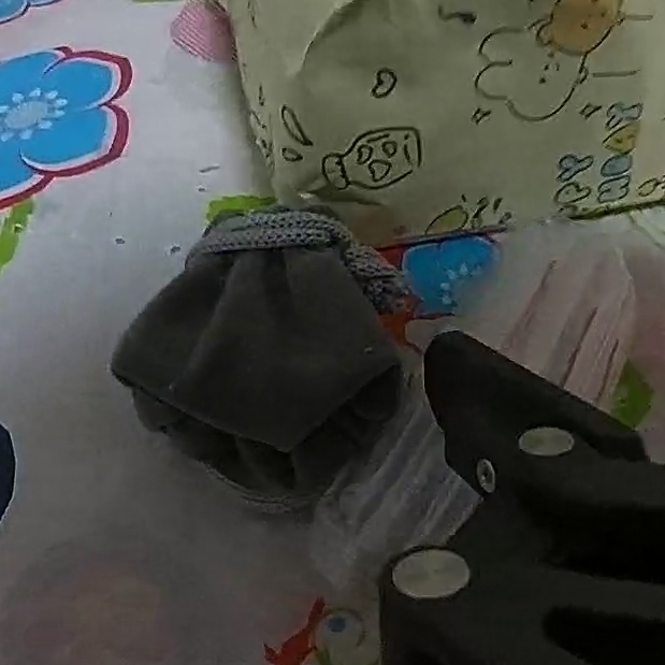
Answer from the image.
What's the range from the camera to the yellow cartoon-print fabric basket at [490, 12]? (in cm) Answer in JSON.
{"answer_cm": 12.4}
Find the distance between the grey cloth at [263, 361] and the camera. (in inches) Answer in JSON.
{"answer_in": 4.7}
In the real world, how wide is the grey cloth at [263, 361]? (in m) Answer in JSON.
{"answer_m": 0.051}
